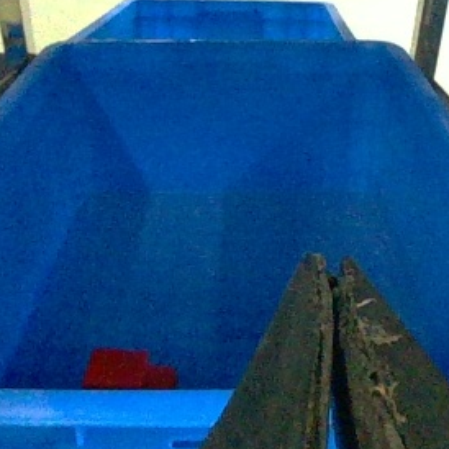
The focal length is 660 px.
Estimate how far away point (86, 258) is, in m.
0.57
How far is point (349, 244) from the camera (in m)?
0.60
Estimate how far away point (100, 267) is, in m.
0.56
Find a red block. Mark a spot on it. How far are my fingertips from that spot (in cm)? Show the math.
Where the fingertips would meet: pixel (315, 284), depth ≈ 10.1 cm
Red block: pixel (126, 371), depth ≈ 39.1 cm
Ahead = object depth - fingertip depth = 39.1 - 10.1 = 29.0 cm
Right of the fingertips ≈ -8.6 cm
Down from the fingertips ≈ 11.7 cm
Total distance = √(ahead² + right² + down²) = √(29.0² + (-8.6)² + 11.7²) = 32.4 cm
